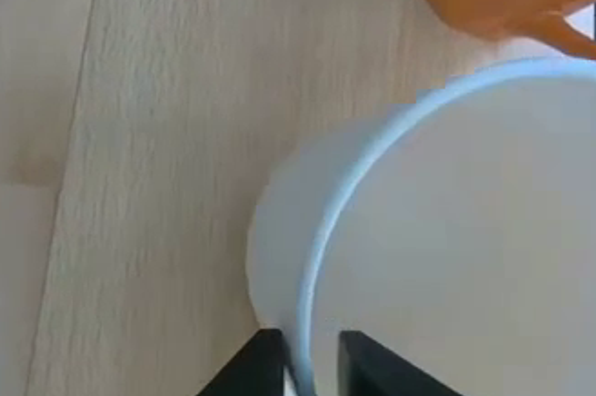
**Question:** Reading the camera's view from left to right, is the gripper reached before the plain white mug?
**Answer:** yes

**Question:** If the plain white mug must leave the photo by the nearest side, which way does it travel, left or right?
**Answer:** right

